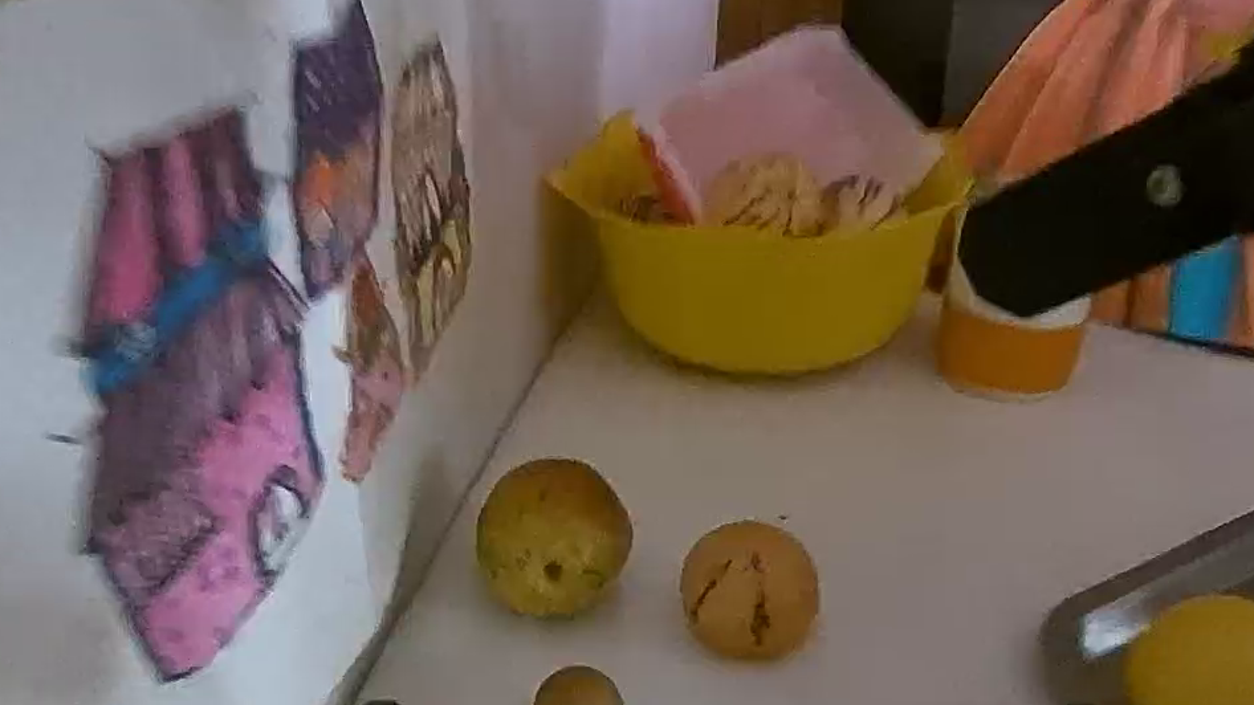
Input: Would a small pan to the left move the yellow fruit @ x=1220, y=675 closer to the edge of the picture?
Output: Yes
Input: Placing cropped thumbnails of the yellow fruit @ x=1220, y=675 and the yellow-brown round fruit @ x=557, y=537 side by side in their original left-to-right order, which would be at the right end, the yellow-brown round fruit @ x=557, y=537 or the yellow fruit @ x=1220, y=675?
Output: The yellow fruit
